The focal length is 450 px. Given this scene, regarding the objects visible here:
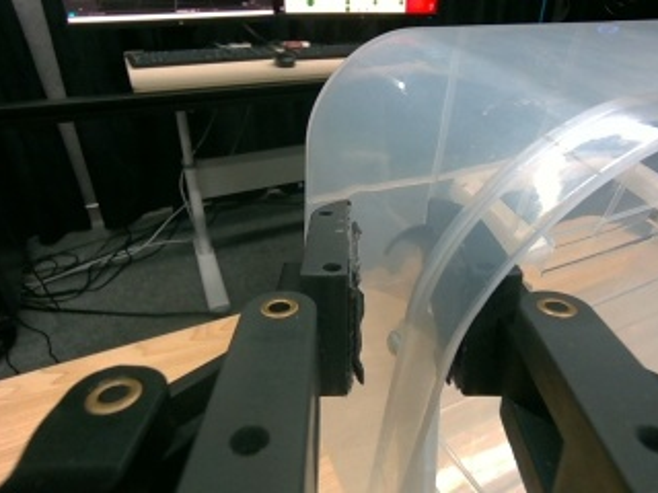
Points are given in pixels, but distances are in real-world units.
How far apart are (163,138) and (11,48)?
558mm

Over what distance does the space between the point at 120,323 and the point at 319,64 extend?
3.377 feet

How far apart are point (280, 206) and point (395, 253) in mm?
2106

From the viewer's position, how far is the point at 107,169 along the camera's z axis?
187.8 cm

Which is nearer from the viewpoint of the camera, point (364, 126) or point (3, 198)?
point (364, 126)

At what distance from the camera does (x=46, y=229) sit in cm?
190.2

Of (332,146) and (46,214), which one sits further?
(46,214)

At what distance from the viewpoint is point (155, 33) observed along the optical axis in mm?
1565

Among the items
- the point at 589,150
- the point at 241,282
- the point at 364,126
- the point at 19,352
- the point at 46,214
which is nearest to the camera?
the point at 589,150

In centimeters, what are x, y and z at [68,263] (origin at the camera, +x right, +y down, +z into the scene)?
(-99.6, 6.7, 177.4)

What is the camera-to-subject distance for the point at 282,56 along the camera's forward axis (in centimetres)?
132.7

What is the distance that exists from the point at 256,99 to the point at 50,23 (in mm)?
956

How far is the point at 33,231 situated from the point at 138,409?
2.186 m

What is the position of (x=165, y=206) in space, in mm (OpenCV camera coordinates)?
(-734, -181, 2065)

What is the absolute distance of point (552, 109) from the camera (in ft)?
0.277

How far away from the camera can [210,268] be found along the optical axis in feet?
5.502

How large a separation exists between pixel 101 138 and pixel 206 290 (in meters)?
0.789

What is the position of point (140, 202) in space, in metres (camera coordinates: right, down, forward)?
(-0.818, -0.194, 2.003)

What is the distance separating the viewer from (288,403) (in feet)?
0.185

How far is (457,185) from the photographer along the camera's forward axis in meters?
0.096

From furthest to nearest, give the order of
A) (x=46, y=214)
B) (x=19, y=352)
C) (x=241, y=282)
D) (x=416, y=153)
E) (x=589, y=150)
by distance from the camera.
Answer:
(x=46, y=214)
(x=241, y=282)
(x=19, y=352)
(x=416, y=153)
(x=589, y=150)

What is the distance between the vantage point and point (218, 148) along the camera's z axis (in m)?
1.838

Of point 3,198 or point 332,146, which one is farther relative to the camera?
point 3,198
